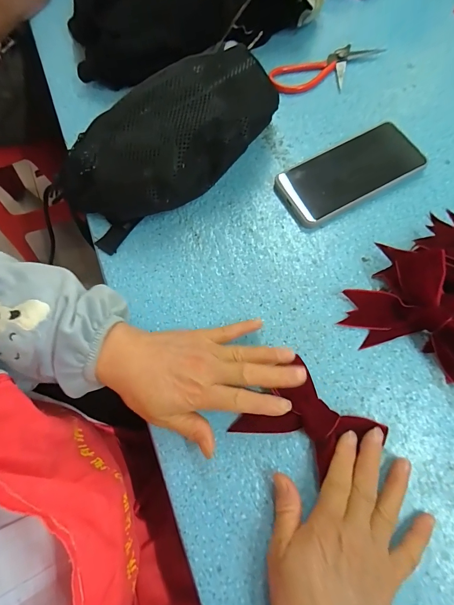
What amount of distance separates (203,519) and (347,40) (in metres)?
0.601

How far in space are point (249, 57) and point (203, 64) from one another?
67 millimetres

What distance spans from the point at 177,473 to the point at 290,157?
0.365 meters

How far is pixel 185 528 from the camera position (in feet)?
0.903

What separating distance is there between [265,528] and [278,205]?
12.55 inches

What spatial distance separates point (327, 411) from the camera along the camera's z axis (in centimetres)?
29.0

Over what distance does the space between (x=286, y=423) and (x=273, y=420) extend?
1.2 centimetres

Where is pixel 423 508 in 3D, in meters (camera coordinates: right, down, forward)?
(0.164, 0.172, 0.274)

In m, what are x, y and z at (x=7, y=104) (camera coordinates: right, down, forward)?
(-0.417, -0.377, 0.624)

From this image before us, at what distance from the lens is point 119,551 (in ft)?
0.738

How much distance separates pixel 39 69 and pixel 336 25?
0.514 meters

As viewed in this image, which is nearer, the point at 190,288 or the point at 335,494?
the point at 335,494

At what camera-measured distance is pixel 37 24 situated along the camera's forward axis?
480 mm

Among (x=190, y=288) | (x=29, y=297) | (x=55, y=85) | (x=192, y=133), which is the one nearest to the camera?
(x=29, y=297)

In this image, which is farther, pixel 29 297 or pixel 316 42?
pixel 316 42

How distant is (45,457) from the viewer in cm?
23.4

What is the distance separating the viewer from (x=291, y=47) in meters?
0.456

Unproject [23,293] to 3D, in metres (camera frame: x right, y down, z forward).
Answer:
(-0.172, -0.008, 0.278)

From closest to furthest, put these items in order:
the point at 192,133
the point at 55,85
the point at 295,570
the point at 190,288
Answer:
the point at 295,570, the point at 192,133, the point at 190,288, the point at 55,85

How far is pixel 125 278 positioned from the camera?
0.354 meters

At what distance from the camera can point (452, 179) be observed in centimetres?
37.8

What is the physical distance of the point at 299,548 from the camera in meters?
0.241
